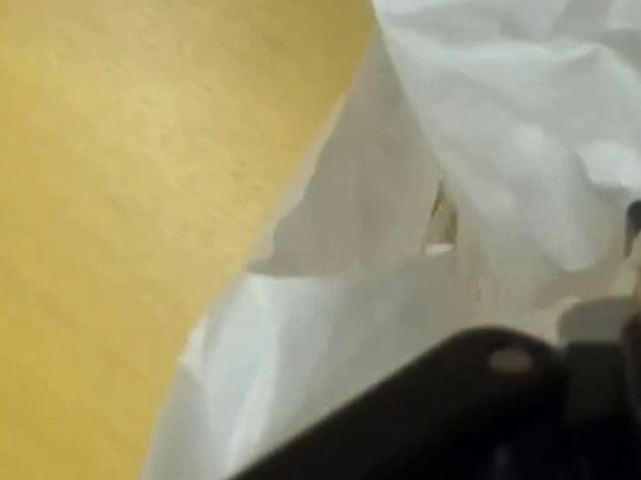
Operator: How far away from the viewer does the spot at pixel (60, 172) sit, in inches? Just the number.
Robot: 21.3
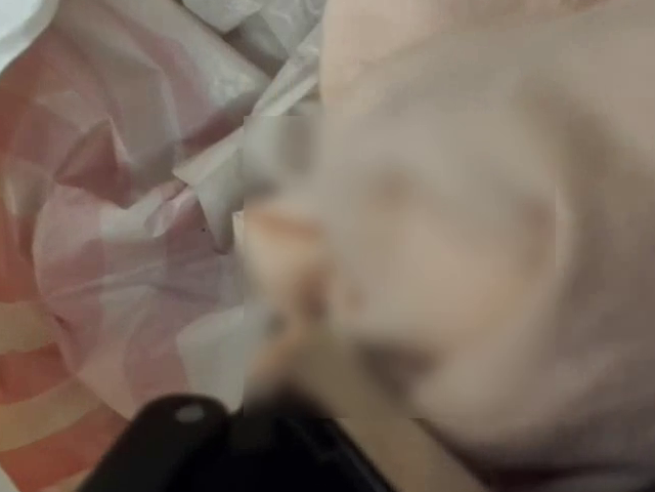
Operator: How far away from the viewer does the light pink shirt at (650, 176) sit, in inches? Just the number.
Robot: 4.0
